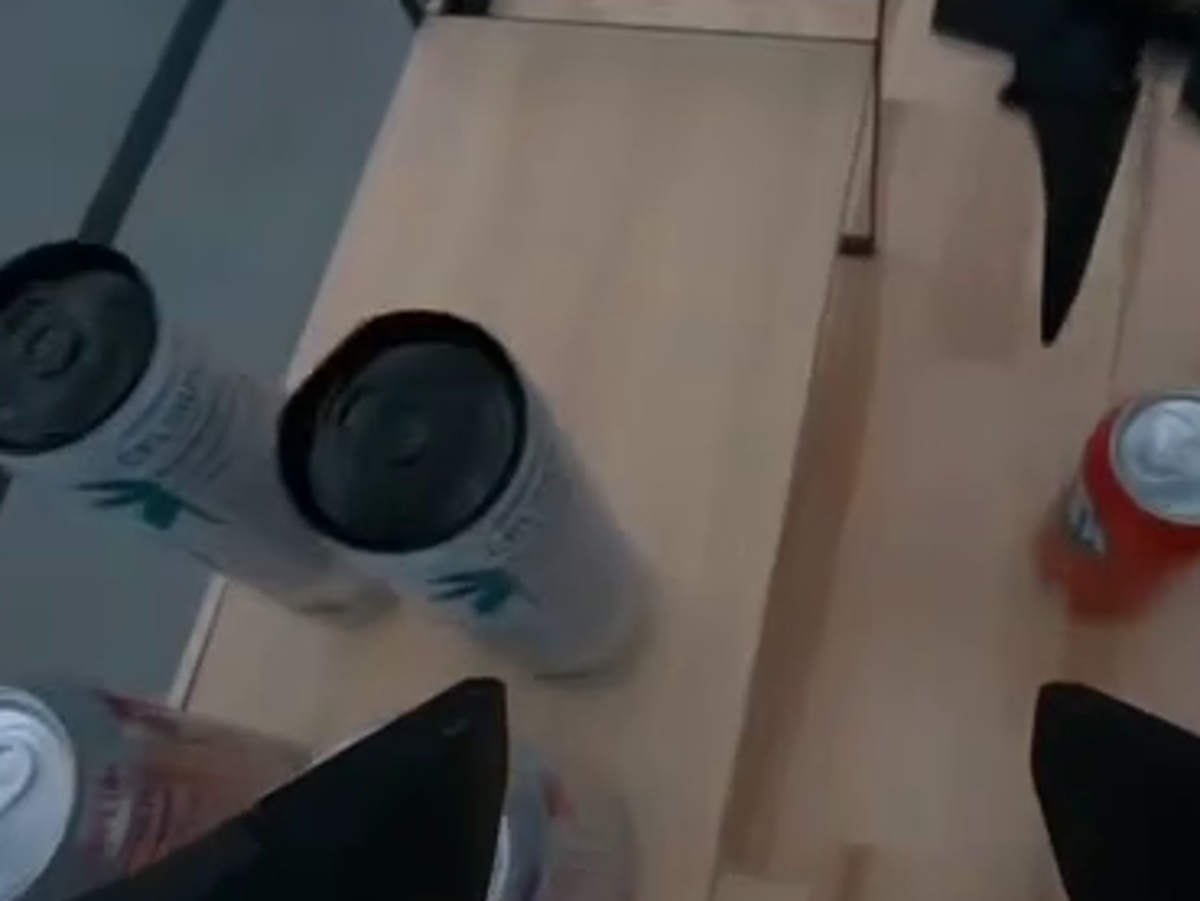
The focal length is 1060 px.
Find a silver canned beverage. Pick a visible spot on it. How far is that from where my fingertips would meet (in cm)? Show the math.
Where the fingertips would meet: at (781, 738), depth ≈ 11.0 cm
Silver canned beverage: at (86, 395), depth ≈ 23.3 cm
Ahead = object depth - fingertip depth = 23.3 - 11.0 = 12.3 cm
Right of the fingertips ≈ -14.3 cm
Down from the fingertips ≈ -5.4 cm
Distance = sqrt(ahead^2 + right^2 + down^2) = sqrt(12.3^2 + (-14.3)^2 + (-5.4)^2) = 19.6 cm
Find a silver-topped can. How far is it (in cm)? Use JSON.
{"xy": [43, 785], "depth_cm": 23.9}
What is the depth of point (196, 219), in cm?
169.0
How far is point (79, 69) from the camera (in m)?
1.83
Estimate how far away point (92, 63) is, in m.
1.83
